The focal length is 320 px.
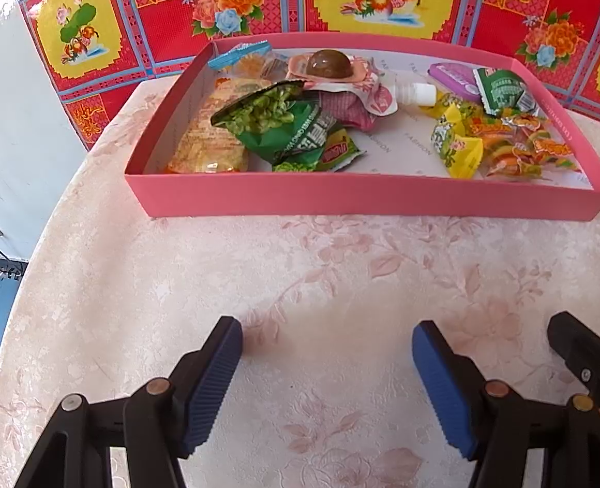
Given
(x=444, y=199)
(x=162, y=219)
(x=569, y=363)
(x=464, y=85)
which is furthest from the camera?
(x=464, y=85)

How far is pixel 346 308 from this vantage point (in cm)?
12.8

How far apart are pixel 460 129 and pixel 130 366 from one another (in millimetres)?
204

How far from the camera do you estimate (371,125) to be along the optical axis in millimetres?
175

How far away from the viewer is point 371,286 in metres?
0.133

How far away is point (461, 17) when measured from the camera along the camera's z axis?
189 millimetres

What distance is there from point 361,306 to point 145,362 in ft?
0.317

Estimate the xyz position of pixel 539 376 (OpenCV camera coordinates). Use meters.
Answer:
(0.105, 0.060, 0.101)

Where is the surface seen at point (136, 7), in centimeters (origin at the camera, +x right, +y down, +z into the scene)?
(-15.1, -20.6, 19.4)

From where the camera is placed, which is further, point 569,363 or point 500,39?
point 500,39

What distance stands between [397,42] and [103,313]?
284 mm

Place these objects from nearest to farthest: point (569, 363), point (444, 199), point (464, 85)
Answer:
1. point (569, 363)
2. point (444, 199)
3. point (464, 85)

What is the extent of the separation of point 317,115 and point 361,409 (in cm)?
13.3

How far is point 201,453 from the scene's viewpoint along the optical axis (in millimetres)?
99

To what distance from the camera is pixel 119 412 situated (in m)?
0.068

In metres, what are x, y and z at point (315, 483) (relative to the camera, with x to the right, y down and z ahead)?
(0.004, 0.087, 0.091)

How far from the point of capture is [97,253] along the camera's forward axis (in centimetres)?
14.8

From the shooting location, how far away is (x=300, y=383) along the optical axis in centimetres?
11.3

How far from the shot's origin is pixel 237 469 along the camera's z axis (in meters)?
0.095

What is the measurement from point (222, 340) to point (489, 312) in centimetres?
11.3

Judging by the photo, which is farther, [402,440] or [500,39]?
[500,39]

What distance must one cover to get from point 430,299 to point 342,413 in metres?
0.061

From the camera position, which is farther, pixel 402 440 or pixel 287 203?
pixel 287 203
